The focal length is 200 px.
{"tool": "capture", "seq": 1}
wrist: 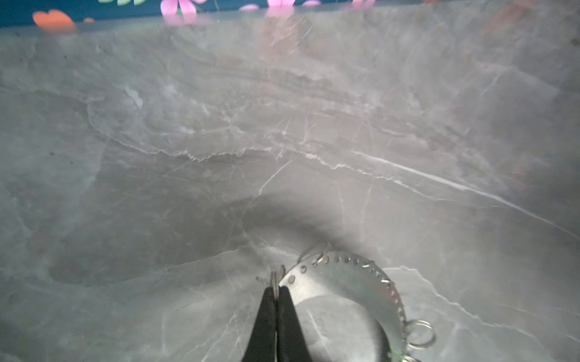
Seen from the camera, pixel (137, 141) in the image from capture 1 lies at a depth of 17.6 cm.
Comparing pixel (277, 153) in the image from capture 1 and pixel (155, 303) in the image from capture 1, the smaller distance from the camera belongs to pixel (155, 303) in the image from capture 1.
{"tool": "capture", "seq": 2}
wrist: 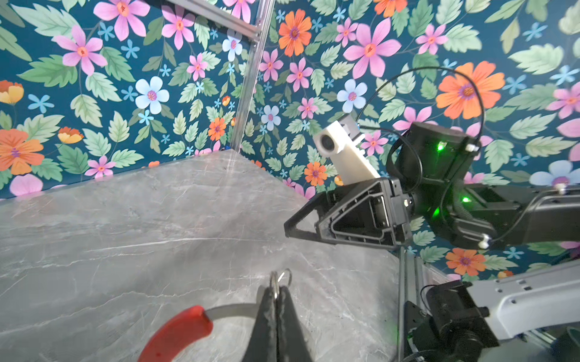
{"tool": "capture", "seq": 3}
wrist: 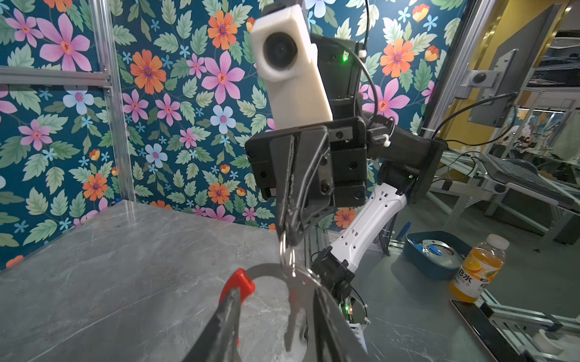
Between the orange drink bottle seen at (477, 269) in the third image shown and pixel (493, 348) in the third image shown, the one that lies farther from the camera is the orange drink bottle seen at (477, 269) in the third image shown.
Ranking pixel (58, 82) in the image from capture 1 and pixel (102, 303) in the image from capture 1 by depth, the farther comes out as pixel (58, 82) in the image from capture 1.
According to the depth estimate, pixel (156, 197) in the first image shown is 16.5 cm from the camera.
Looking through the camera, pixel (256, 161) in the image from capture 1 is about 18.4 cm away.
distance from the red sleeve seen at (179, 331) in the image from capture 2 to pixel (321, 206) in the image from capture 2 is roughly 18.9 cm
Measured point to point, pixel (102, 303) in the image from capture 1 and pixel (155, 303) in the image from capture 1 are 3.5 cm apart.
